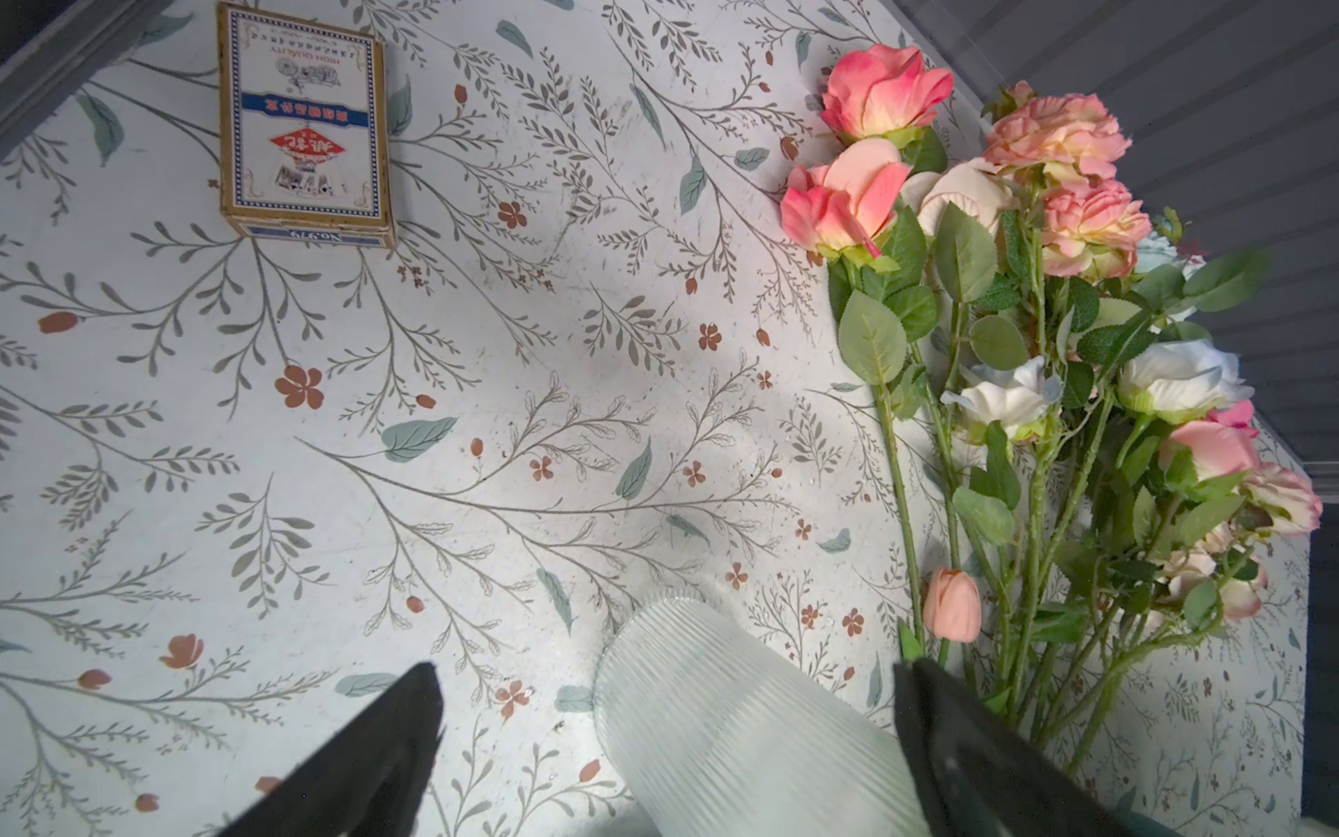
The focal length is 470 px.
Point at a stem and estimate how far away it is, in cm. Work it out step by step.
Position in the image: (881, 393)
Endpoints: (881, 384), (923, 640)
Size in pixels = √((923 − 881)² + (640 − 384)²) = 259 px
Real size ≈ 16.8 cm
Distance from the camera = focal length × real size / size in pixels = 470 × 16.8 / 259 = 30.5 cm
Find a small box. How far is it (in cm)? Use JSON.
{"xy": [300, 71], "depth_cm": 20.4}
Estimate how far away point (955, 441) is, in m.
0.363
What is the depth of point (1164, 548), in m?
0.333
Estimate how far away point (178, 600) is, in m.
0.184
